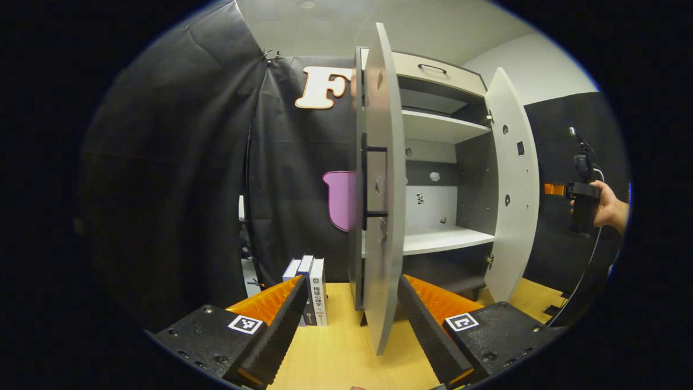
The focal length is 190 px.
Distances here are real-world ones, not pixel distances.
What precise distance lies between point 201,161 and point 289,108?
1.551ft

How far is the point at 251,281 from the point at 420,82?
1.197 meters

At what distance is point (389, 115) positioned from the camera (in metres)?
0.214

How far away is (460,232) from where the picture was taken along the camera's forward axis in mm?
625

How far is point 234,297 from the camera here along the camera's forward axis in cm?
57.8

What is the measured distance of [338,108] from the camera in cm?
75.1

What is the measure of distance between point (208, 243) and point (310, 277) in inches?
15.81

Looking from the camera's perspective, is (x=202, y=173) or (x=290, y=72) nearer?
(x=202, y=173)

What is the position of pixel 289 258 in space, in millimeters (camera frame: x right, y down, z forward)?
(-261, 329, 785)

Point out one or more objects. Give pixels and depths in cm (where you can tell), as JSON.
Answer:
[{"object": "wooden tabletop", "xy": [340, 357]}, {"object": "cabinet", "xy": [439, 176], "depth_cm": 74.3}]

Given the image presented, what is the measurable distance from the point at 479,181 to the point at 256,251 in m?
0.988

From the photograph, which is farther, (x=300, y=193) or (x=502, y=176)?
(x=300, y=193)

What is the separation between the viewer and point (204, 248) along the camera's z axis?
19.60 inches

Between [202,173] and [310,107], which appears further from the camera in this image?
[310,107]

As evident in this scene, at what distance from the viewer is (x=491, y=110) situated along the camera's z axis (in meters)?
0.445

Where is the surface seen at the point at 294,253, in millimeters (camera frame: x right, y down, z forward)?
(-237, 301, 786)

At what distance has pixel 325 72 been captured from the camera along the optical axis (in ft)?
2.362

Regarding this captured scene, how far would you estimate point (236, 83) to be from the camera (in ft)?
1.674
